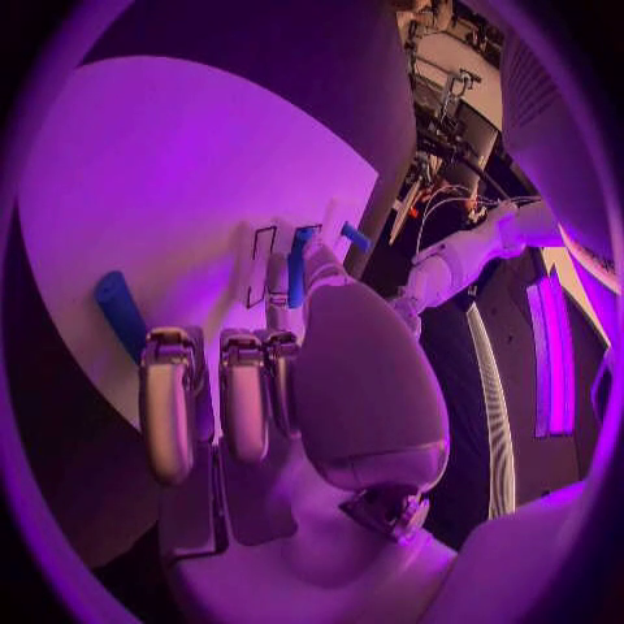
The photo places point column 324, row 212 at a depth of 18.3 cm.
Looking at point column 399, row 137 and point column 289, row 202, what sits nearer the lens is point column 289, row 202.
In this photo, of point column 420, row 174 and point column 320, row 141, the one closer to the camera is point column 320, row 141.
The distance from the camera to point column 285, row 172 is 11.0 cm.
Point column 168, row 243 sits 6.8 cm from the camera.
